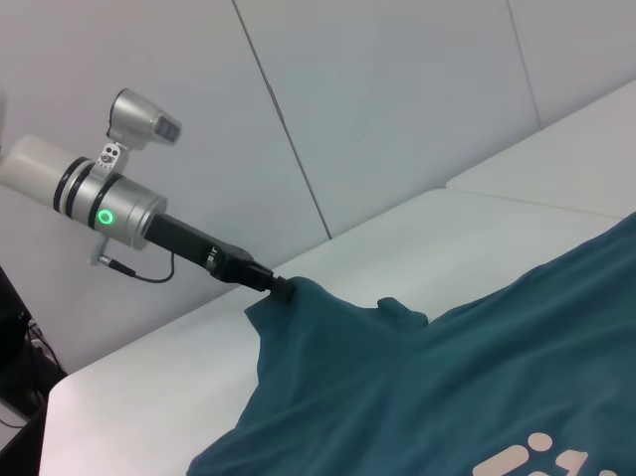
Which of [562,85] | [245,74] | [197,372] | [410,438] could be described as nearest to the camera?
[410,438]

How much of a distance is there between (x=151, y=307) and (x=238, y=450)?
39.6 cm

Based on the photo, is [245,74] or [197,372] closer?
[197,372]

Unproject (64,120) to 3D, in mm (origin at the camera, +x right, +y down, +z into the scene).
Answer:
(-298, -138, 719)

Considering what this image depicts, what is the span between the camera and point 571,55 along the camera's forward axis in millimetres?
931

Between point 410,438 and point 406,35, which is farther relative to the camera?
point 406,35

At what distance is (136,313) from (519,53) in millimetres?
664

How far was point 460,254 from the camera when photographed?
0.65 meters

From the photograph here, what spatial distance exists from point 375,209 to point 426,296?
31.2 centimetres

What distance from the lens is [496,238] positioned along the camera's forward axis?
650 millimetres

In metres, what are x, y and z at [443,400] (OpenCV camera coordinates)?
(0.087, 0.113, 0.418)

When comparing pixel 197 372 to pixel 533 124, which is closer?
pixel 197 372

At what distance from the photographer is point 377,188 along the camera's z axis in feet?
2.89

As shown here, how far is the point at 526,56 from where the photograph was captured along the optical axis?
0.91 meters

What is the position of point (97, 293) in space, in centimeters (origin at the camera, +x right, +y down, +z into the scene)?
(-28.5, 7.2, 78.5)

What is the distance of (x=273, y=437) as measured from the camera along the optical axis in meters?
0.46

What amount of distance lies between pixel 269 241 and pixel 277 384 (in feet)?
1.10

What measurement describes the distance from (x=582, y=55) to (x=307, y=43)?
44.6cm

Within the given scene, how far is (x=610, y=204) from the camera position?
2.016 feet

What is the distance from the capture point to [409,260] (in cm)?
68.6

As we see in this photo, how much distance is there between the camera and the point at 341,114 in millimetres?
836

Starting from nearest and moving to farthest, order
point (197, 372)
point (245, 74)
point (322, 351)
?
1. point (322, 351)
2. point (197, 372)
3. point (245, 74)

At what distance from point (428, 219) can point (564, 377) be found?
1.320ft
